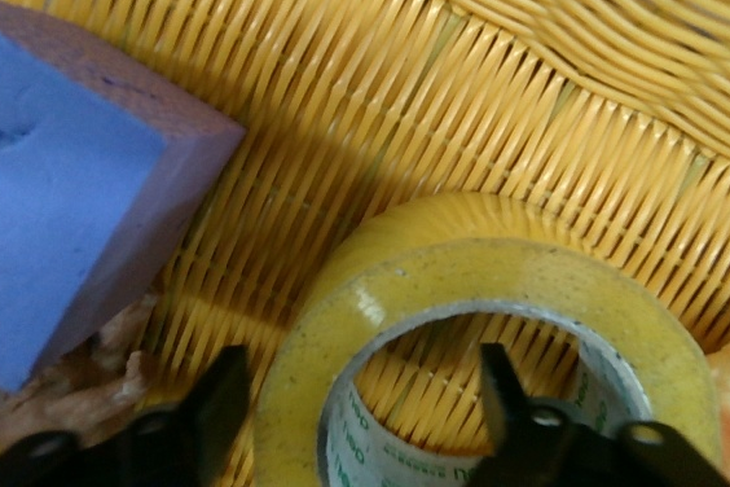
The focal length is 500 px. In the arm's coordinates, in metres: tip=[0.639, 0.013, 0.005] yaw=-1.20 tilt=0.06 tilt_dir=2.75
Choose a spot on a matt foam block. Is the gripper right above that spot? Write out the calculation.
Matt foam block: pixel (73, 215)
Where the gripper would land: (366, 351)
Gap right in the picture ≈ -0.052 m
Gap up in the picture ≈ 0.062 m
Picture right, in the arm's axes = (cos(yaw), sin(yaw)) = (cos(-1.20), sin(-1.20)) = (0.362, -0.932)
Picture up, in the arm's axes = (-sin(yaw), cos(yaw)) = (0.932, 0.362)
Move = gap right × picture right + gap up × picture up = -0.052 × (0.362, -0.932) + 0.062 × (0.932, 0.362) = (0.039, 0.071) m
New position = tip + move = (0.639, 0.013) + (0.039, 0.071) = (0.678, 0.084) m
Distance to move = √(0.039² + 0.071²) = 0.081 m
Lined up (within 0.02 m)? 0.081 ≥ 0.02, so no
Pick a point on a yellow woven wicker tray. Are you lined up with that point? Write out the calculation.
Yellow woven wicker tray: pixel (408, 60)
Where the gripper would land: (366, 351)
Gap right in the picture ≈ 0.014 m
Gap up in the picture ≈ 0.096 m
Picture right, in the arm's axes = (cos(yaw), sin(yaw)) = (cos(-1.20), sin(-1.20)) = (0.362, -0.932)
Picture up, in the arm's axes = (-sin(yaw), cos(yaw)) = (0.932, 0.362)
Move = gap right × picture right + gap up × picture up = 0.014 × (0.362, -0.932) + 0.096 × (0.932, 0.362) = (0.095, 0.022) m
New position = tip + move = (0.639, 0.013) + (0.095, 0.022) = (0.734, 0.035) m
Distance to move = √(0.095² + 0.022²) = 0.098 m
Lined up (within 0.02 m)? 0.098 ≥ 0.02, so no
